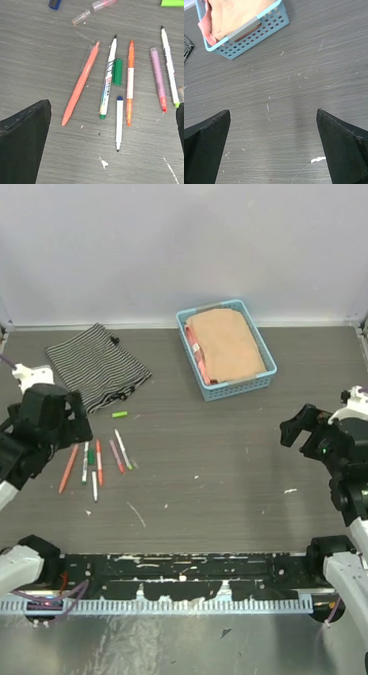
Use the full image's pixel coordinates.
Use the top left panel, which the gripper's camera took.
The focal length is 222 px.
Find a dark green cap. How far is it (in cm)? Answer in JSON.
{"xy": [118, 70], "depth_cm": 35.0}
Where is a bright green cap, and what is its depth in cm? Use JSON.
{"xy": [174, 1], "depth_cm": 35.5}
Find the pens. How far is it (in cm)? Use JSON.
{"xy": [130, 83], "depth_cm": 35.1}
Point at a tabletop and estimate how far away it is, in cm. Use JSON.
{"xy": [2, 55], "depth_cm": 35.0}
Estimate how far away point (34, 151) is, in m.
0.119
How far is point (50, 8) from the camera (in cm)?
35.5
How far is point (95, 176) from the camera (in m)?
0.353
